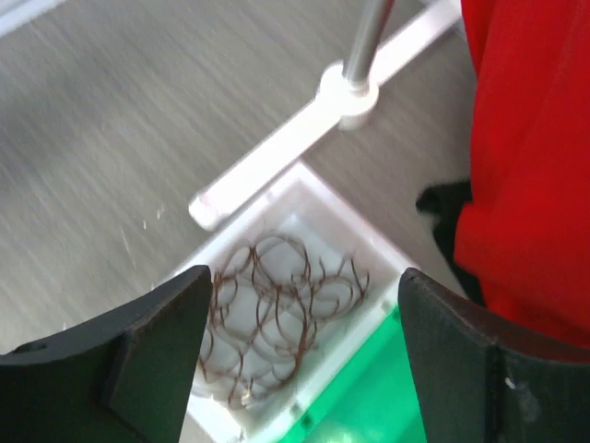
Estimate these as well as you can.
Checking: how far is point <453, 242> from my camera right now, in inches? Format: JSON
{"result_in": 14}

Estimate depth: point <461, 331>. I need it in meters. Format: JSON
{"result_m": 0.09}

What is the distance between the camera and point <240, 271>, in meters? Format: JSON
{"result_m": 0.33}

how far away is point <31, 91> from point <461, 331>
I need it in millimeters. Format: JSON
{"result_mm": 433}

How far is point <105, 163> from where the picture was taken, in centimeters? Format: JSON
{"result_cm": 37}

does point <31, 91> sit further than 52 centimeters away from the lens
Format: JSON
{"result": false}

